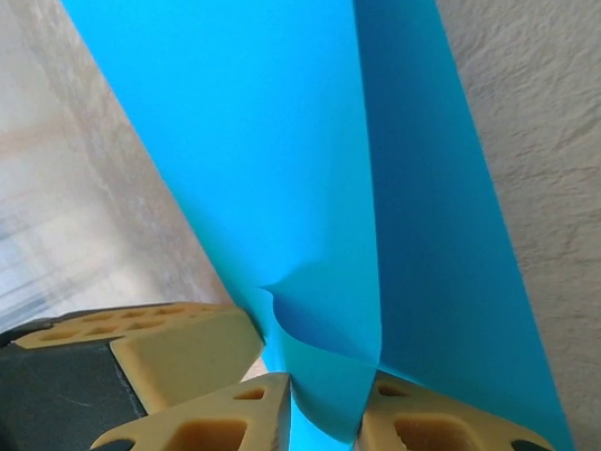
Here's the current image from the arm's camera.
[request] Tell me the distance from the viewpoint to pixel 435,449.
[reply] approx. 0.072 meters
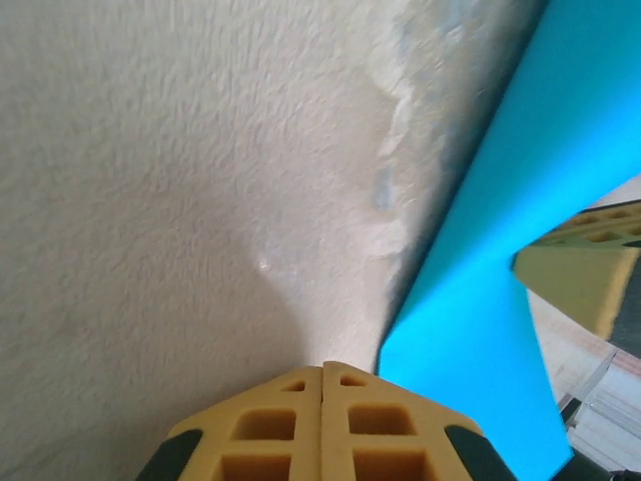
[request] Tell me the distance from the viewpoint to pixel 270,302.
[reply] approx. 0.080 meters
